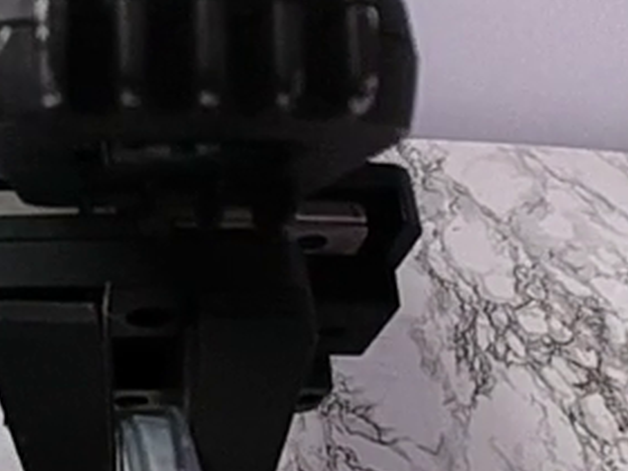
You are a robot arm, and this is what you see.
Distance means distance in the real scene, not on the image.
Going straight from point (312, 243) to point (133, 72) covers 9.5cm.
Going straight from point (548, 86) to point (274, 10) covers 82.8cm.
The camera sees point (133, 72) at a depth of 5.0cm.
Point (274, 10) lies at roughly 5.2cm from the camera.
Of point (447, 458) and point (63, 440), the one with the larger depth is point (447, 458).
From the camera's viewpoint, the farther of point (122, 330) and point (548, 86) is point (548, 86).
